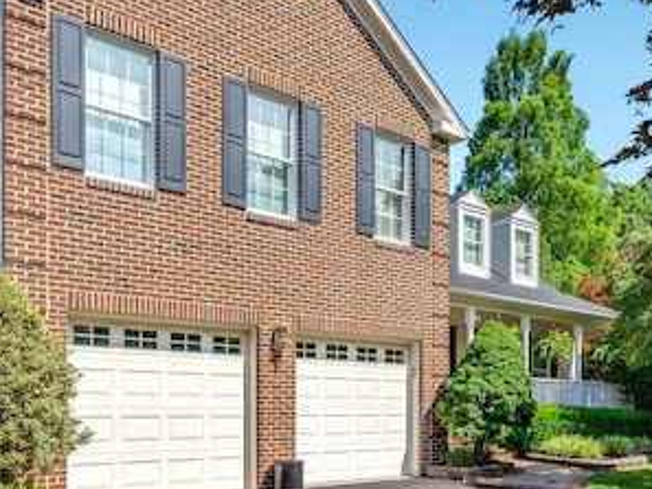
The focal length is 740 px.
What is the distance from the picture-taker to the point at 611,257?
94.2 ft

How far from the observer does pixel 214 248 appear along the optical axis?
9.94m

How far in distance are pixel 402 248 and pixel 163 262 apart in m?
4.58

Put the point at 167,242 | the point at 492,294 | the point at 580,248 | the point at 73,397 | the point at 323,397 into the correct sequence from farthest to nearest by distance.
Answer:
the point at 580,248 → the point at 492,294 → the point at 323,397 → the point at 167,242 → the point at 73,397

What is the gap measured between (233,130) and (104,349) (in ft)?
11.4

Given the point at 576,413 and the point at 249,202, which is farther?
the point at 576,413

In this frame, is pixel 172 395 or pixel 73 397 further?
pixel 172 395

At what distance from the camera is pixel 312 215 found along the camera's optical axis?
11.2m

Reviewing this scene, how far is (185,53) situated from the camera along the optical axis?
32.8 ft

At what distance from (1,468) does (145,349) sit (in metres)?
2.81

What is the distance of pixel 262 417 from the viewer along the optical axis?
10.2m

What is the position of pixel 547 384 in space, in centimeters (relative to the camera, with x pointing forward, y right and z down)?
(1920, 579, 370)

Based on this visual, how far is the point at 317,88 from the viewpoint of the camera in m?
11.5

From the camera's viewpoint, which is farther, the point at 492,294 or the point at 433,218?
the point at 492,294

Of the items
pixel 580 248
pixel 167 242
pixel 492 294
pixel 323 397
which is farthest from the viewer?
pixel 580 248

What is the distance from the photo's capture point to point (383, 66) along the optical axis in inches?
502

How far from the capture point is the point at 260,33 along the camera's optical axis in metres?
11.0

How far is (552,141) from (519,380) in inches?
830

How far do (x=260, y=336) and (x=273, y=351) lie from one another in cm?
31

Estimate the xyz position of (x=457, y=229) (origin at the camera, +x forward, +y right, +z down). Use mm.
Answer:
(20039, 3524, -372)

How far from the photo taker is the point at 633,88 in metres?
4.46

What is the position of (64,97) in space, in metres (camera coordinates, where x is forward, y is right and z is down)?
(8.70, -3.04, -1.69)

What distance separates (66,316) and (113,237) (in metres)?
1.12
